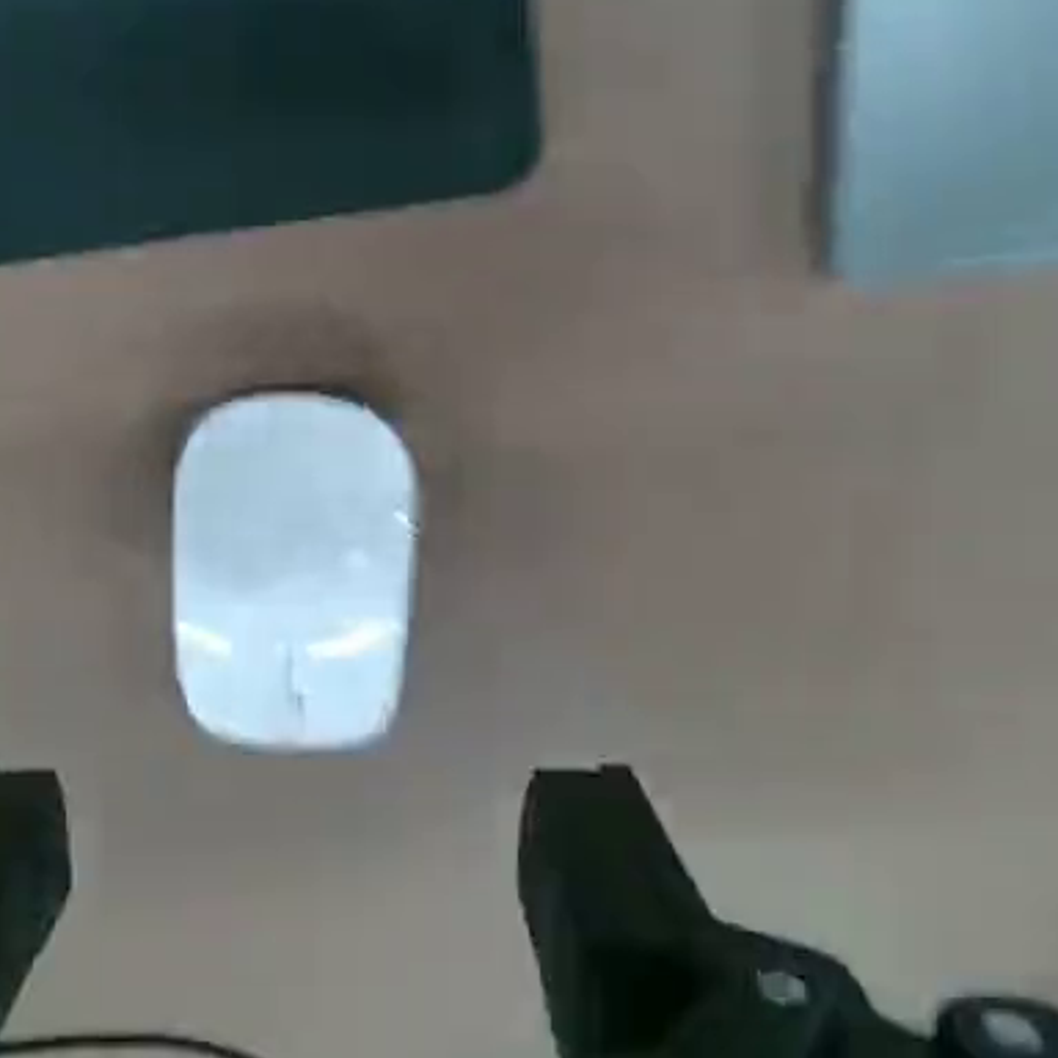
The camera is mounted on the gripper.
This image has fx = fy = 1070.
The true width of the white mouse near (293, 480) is 56 mm.
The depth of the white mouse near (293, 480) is 247 mm.
